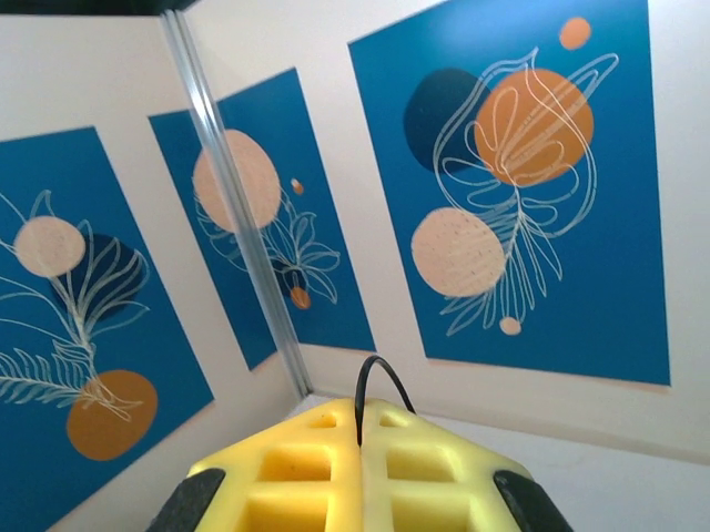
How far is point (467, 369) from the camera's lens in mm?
855

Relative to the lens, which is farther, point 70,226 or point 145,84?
point 145,84

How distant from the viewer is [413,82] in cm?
68.8

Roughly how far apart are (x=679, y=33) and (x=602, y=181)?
0.180m

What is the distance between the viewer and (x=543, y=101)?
59.3 centimetres

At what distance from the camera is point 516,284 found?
0.725 meters

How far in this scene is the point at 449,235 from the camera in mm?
760

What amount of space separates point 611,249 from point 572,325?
0.143 meters

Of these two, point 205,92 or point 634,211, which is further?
point 205,92

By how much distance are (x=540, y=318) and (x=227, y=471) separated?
742mm

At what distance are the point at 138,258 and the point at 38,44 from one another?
0.398 meters

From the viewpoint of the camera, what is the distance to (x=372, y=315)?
94.6 centimetres

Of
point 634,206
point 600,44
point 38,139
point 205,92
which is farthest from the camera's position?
point 205,92

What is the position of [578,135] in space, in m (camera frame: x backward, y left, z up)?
(-0.584, -0.305, 0.176)

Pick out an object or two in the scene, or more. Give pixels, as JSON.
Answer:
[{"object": "single black cable", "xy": [357, 399]}]

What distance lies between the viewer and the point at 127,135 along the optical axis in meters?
0.848

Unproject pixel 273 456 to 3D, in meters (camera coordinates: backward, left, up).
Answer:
(-0.071, 0.013, -0.031)

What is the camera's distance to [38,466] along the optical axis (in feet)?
2.344
